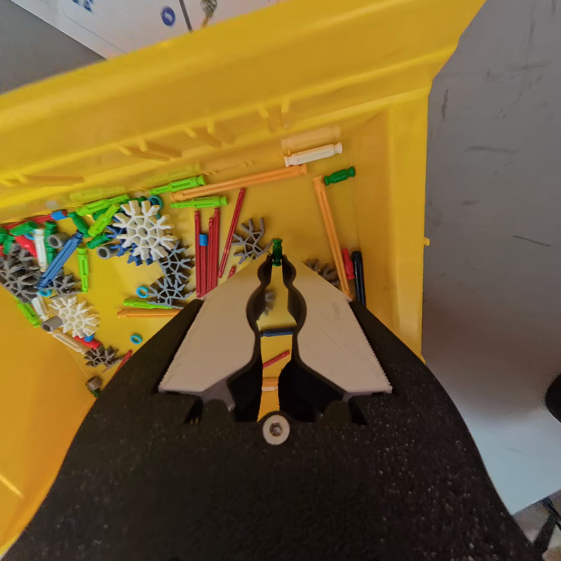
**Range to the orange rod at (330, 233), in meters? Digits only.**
0.151

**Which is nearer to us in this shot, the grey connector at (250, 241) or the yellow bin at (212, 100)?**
yellow bin

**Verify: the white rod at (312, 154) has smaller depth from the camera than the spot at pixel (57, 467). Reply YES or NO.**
YES.

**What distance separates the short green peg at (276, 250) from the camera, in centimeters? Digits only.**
13.9

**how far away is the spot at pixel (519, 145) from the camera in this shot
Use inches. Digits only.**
5.3

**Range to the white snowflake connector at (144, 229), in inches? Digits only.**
6.1

